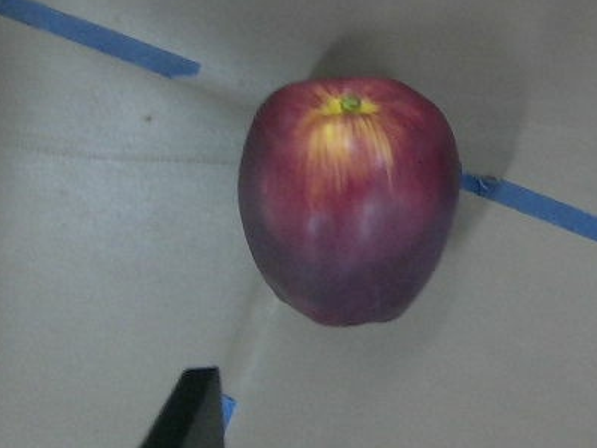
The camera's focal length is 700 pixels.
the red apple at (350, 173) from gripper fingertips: 6.8cm
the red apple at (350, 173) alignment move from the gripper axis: left: 2.0cm / up: 3.8cm
